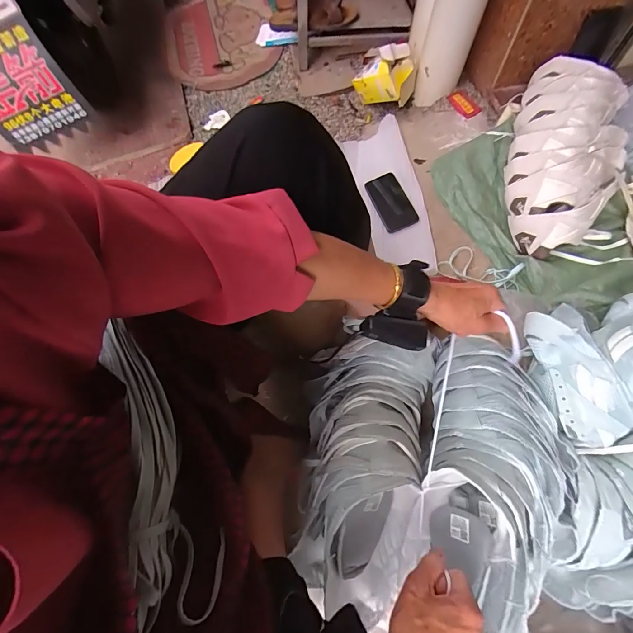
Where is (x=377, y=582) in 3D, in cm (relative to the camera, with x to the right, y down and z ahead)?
(8.1, 34.5, 48.5)

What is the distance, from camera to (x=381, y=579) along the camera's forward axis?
1.594 ft

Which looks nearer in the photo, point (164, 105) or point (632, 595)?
point (632, 595)

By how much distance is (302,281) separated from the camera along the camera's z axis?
308mm

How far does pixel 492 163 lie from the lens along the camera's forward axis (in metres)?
0.735

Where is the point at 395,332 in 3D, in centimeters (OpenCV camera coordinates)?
(8.9, 1.6, 39.2)

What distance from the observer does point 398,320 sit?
390 mm

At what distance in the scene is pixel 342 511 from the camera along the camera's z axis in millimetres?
418

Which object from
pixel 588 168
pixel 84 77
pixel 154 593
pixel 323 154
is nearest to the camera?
pixel 154 593

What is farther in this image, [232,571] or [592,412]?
[592,412]

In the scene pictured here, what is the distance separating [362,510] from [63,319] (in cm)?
42.1

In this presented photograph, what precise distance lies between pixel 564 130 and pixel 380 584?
0.764 metres

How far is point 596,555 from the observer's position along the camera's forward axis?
459 mm

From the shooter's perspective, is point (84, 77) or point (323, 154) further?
point (84, 77)

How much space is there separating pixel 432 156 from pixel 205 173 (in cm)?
64.8

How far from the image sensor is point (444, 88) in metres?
0.869

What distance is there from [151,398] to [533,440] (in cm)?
44.5

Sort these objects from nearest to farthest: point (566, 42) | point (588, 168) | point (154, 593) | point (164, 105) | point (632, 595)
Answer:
point (154, 593) → point (632, 595) → point (588, 168) → point (566, 42) → point (164, 105)

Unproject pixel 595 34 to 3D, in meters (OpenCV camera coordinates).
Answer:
(0.629, -0.637, 0.743)

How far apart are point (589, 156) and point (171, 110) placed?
1019 mm

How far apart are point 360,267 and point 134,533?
0.942ft

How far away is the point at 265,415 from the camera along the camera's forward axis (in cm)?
54.8

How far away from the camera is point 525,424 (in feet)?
1.512
